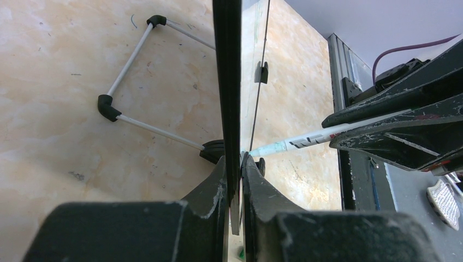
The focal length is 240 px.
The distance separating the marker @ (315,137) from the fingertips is 6.5 cm.
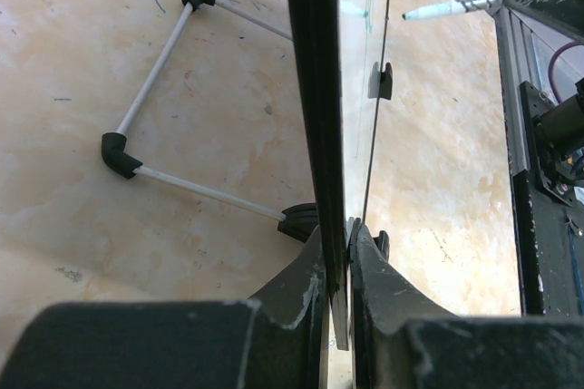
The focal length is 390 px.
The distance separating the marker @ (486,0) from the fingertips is 18.9 cm.
